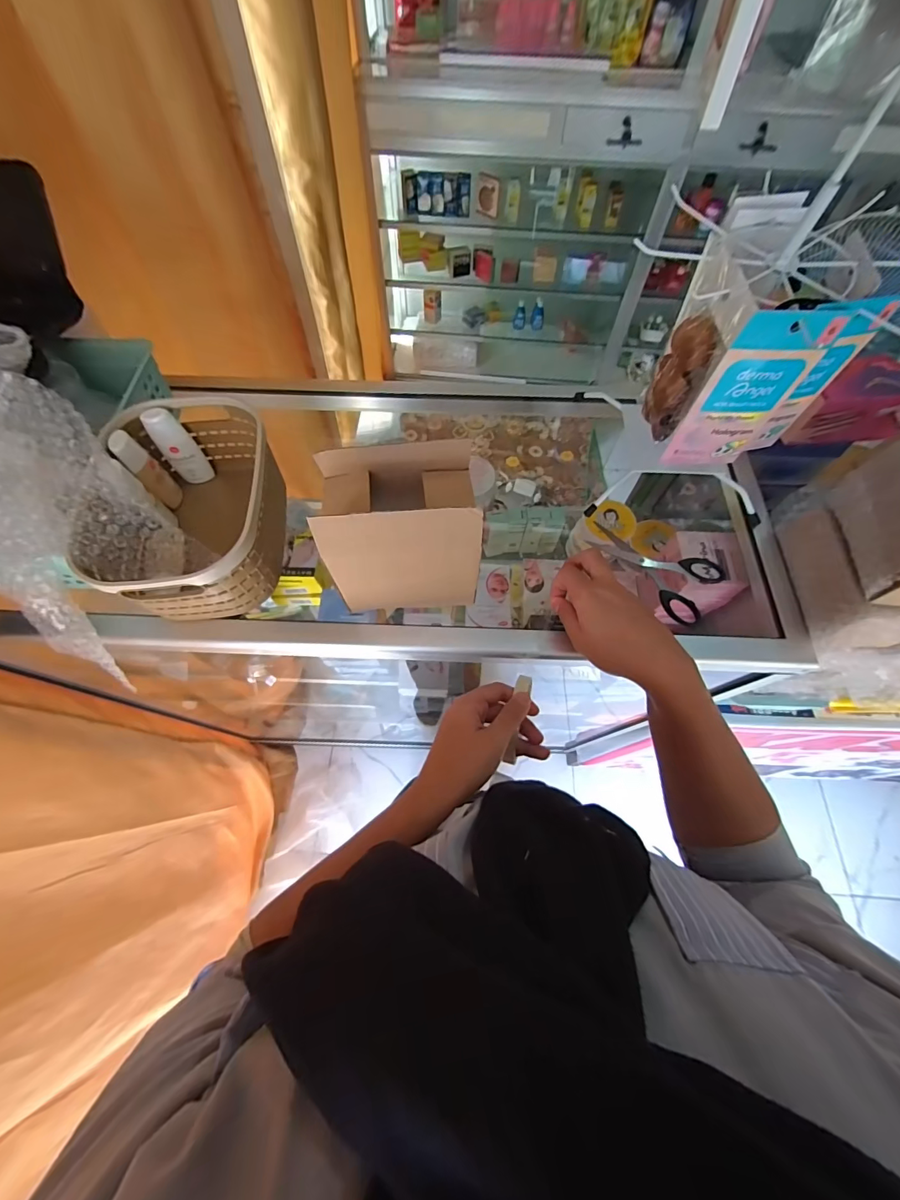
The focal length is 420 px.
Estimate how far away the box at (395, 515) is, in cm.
39.1
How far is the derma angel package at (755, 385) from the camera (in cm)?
36.3
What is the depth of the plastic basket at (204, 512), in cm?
43.5
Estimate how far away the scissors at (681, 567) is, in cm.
47.6
